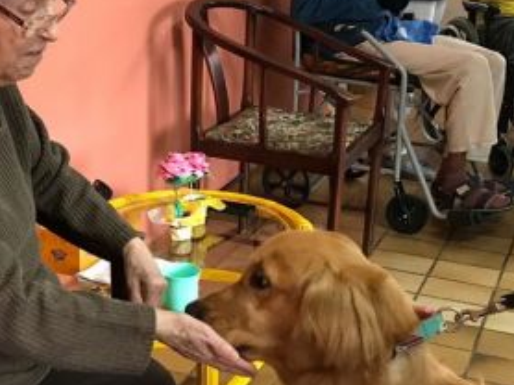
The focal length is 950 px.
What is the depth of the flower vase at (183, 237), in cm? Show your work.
Edge pixels: (181, 217), (181, 257)
True size ~ 9.3 cm
Size in the image = 257 - 217 = 40 px
Distance from the camera = focal length * true size / size in the image = 950 * 9.3 / 40 = 220.9 cm
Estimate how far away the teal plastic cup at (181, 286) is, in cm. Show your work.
Edge pixels: (181, 261), (181, 312)
True size ~ 9.7 cm
Size in the image = 312 - 261 = 51 px
Distance from the camera = focal length * true size / size in the image = 950 * 9.7 / 51 = 180.7 cm
